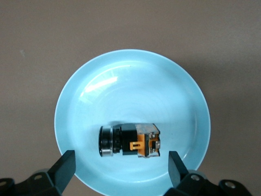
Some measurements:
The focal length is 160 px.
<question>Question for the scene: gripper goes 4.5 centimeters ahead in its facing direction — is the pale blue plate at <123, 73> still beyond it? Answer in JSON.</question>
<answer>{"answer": false}</answer>
